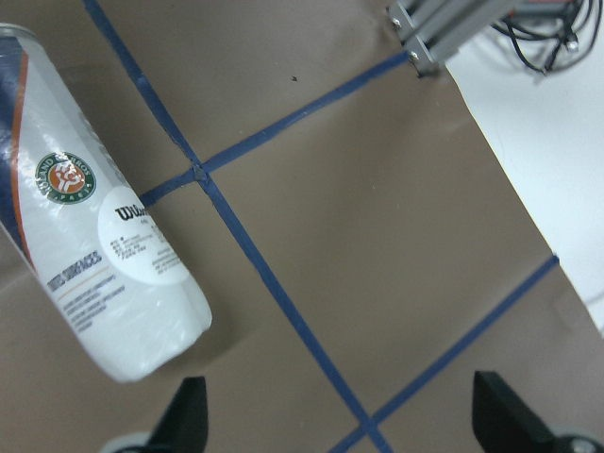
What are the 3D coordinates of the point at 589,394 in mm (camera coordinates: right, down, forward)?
(267, 163, 411)

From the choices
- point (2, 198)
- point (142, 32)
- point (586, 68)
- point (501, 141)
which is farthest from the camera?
point (586, 68)

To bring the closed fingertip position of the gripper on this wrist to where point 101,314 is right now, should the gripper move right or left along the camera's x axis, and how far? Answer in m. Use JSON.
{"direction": "left", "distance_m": 0.133}

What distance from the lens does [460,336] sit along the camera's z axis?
0.38 metres

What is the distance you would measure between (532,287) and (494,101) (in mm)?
183

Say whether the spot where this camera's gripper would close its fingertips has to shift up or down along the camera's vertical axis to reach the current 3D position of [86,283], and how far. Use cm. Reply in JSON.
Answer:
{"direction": "up", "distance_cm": 2.5}

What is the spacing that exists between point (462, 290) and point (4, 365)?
359 mm

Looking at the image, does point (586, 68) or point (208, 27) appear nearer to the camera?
point (208, 27)

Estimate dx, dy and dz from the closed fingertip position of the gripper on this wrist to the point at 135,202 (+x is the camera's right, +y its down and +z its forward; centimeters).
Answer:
(-11.9, -7.3, 11.4)

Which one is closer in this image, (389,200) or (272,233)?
(272,233)

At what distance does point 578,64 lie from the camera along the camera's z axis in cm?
46.3

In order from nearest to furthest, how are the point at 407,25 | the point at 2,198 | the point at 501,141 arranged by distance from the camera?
the point at 2,198
the point at 407,25
the point at 501,141

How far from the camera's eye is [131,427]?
0.31m

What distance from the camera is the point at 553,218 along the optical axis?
1.417 ft

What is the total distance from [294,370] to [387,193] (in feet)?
0.54

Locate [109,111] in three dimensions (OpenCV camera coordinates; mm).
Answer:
(-149, -84, 327)

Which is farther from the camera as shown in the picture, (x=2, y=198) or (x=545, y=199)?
(x=545, y=199)

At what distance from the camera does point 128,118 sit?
33.0cm

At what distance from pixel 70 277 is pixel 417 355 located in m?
0.27

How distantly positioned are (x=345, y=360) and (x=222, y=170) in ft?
0.60

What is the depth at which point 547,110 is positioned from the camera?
1.468 ft

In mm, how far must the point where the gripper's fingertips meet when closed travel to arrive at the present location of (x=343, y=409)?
212

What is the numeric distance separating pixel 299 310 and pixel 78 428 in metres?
0.18

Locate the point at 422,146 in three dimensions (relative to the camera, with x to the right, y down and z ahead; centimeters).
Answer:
(10.3, -6.9, 39.1)

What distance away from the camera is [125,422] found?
31.1cm

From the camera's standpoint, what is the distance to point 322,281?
14.04 inches

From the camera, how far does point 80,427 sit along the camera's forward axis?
0.996 ft
